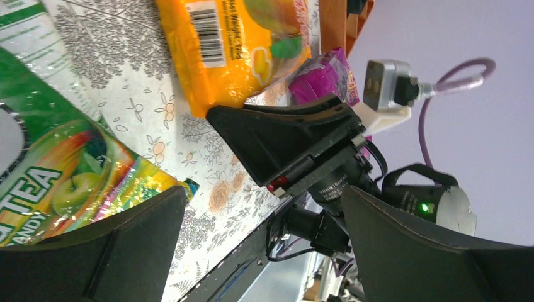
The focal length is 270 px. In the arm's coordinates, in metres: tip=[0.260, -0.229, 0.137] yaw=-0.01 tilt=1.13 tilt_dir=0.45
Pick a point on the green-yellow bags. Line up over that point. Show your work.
Green-yellow bags: at (57, 170)
Spot straight below the gripper: (117, 144)
Gap right in the image: about -0.061 m
Gap up in the image: about 0.022 m, after correcting for the viewing angle (in raw pixels, the point is below the landing spot)
Image right, in the arm's axes = (cos(yaw), sin(yaw)) = (cos(-0.01), sin(-0.01)) = (1.000, -0.010)
Image up, in the arm's axes = (-sin(yaw), cos(yaw)) = (0.010, 1.000)
Move = gap right * image right + gap up * image up = -0.061 * (1.000, -0.010) + 0.022 * (0.010, 1.000) = (-0.061, 0.023) m
Target = tip + move = (0.260, -0.229) + (-0.061, 0.023) = (0.199, -0.206) m
Length of the move = sqrt((-0.061)^2 + 0.023^2) = 0.065 m
Lined up already (within 0.02 m)? 0.065 >= 0.02, so no
